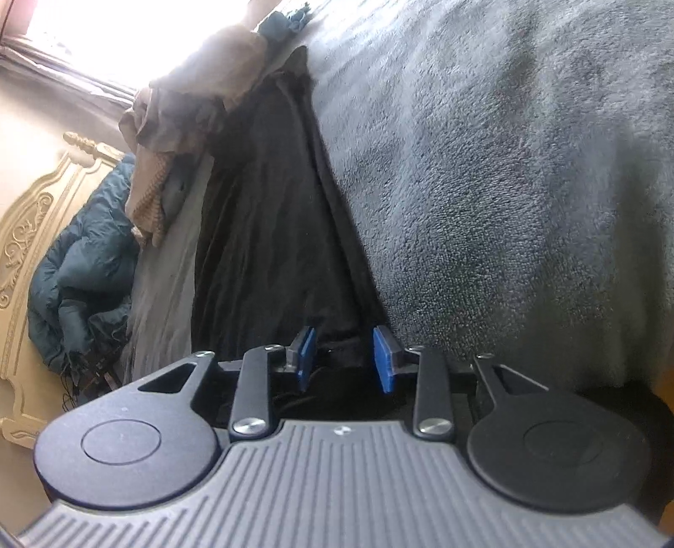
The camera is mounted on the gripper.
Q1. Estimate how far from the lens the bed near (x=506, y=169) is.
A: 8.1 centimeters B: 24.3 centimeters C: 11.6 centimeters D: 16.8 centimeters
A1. C

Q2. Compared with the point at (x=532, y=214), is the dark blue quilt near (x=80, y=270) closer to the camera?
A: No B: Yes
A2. A

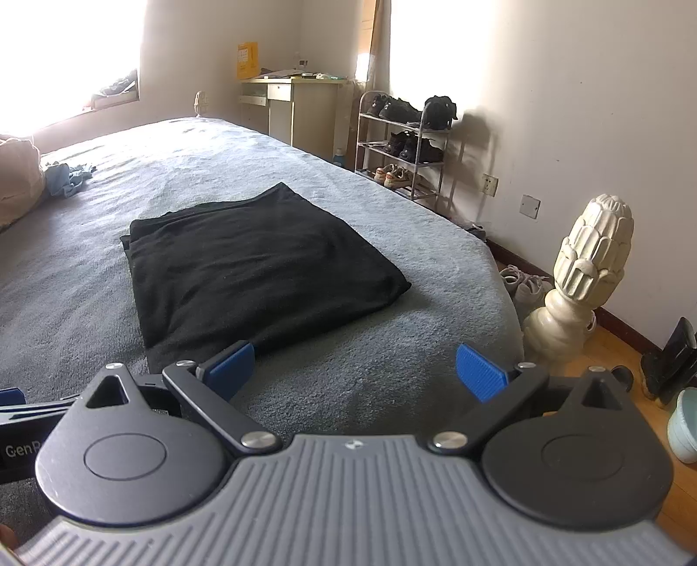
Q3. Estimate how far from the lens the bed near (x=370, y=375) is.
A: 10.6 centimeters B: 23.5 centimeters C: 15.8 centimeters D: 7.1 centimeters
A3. C

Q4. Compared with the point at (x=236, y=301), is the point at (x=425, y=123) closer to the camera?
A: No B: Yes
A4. A

